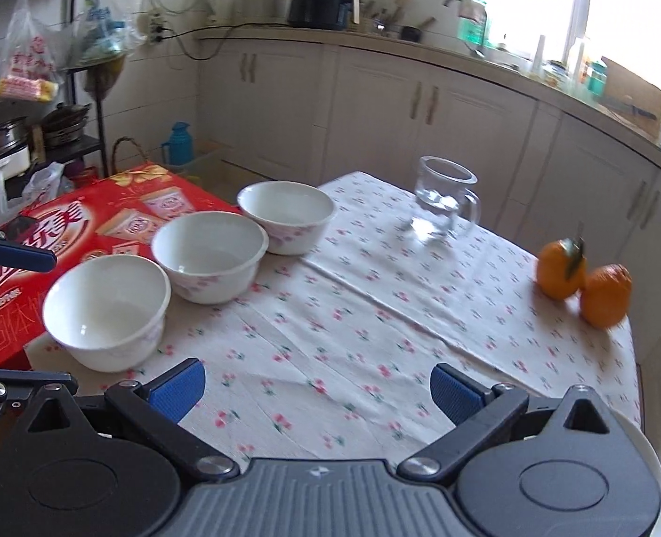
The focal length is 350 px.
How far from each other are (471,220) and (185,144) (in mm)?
1478

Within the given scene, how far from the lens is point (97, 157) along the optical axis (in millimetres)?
1244

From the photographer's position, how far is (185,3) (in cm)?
124.4

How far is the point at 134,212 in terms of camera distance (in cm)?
47.5

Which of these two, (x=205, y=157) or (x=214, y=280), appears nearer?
(x=214, y=280)

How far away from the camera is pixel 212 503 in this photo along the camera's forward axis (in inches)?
1.58

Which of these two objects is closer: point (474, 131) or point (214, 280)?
point (214, 280)

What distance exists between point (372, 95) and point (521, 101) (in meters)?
0.541

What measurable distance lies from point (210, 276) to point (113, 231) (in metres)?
0.268

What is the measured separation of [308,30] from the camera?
1.153 meters

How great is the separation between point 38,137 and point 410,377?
4.408 ft

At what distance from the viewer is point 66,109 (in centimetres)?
96.7

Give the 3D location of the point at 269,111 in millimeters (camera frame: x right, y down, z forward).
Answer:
(-274, -719, 1471)

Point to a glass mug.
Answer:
(443,205)

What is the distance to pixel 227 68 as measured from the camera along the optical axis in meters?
1.466

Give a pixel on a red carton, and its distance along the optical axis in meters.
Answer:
(96,223), 0.441 meters

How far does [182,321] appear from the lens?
294 mm

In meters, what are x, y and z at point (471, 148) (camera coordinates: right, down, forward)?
(0.478, -0.409, 1.078)

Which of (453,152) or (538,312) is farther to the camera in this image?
(453,152)
